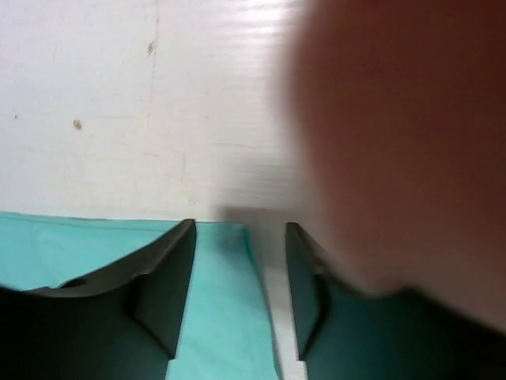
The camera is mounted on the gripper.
### Which side would I find the teal cloth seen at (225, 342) on relative to my fingers, left or right?
left

### Tell me the distance from the viewpoint to the teal cloth. Give it in inches. Roughly is fine. Just the number.
8

